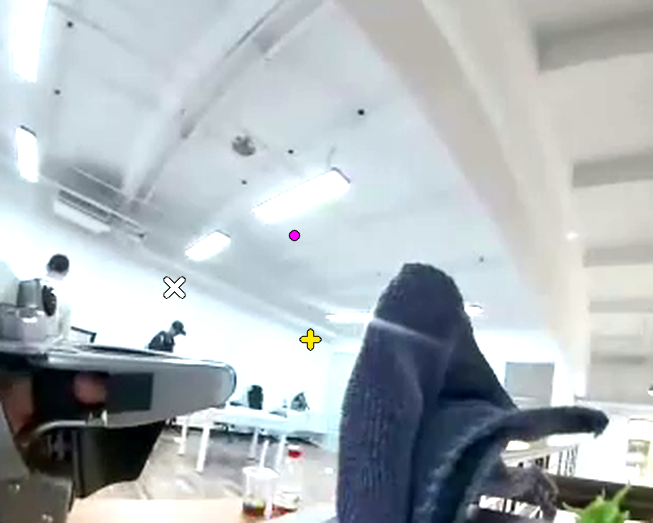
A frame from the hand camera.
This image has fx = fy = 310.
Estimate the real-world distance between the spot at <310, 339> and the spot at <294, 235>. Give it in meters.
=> 2.42 m.
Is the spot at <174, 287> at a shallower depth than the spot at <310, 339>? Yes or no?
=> Yes.
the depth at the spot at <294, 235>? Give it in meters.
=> 5.22 m.
